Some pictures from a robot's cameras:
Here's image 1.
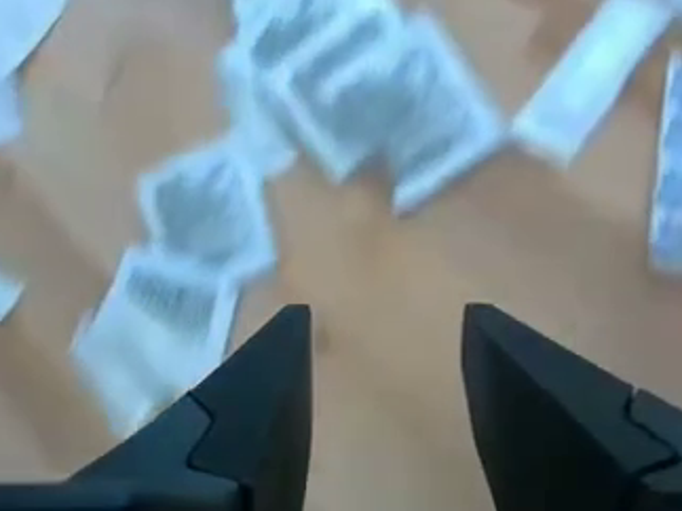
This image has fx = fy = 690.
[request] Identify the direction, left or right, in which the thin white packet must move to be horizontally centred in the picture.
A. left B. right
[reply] A
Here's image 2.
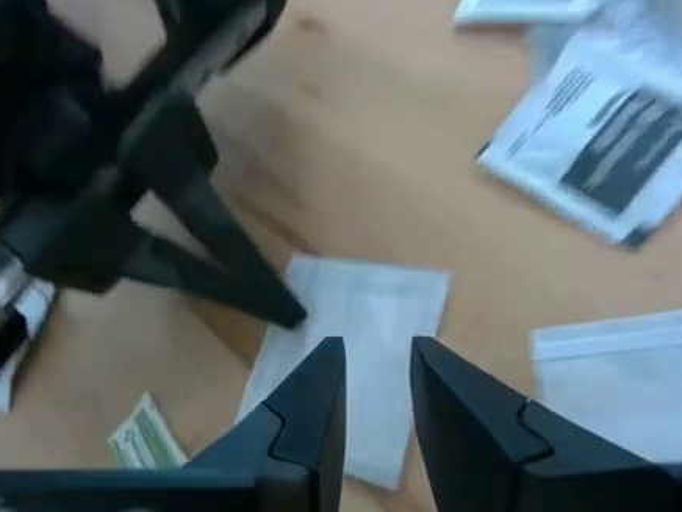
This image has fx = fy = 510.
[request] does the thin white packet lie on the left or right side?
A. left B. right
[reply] B
